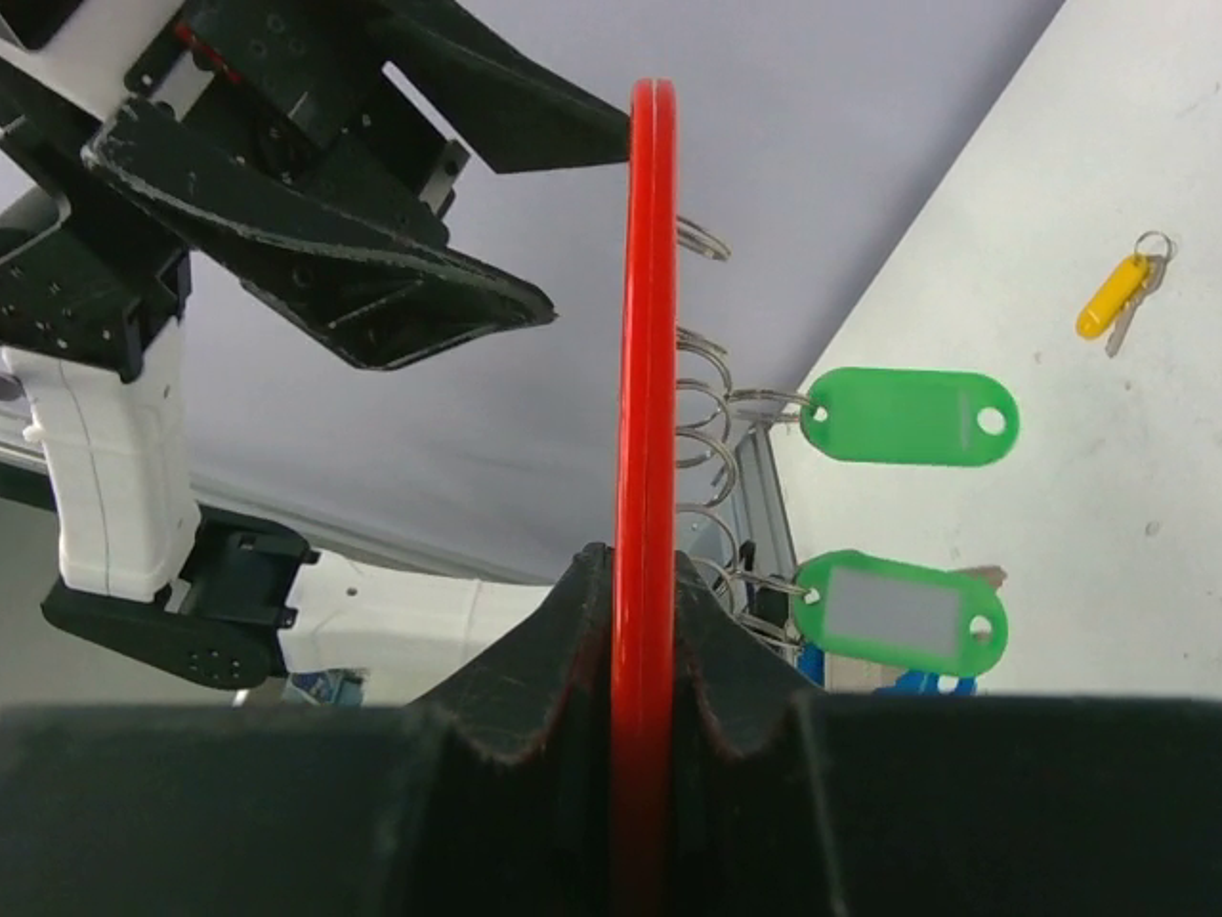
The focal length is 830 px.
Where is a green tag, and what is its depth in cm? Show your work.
Position in the image: (890, 612)
Edges: (889, 664), (910, 567)
Size in pixels = sqrt((910 - 889)**2 + (664 - 567)**2) = 99 px
Actual size ~ 2.2 cm
Depth = focal length * actual size / size in pixels = 830 * 2.2 / 99 = 18.4 cm
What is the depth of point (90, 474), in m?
0.408
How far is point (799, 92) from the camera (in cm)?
61.4
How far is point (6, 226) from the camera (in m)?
0.311
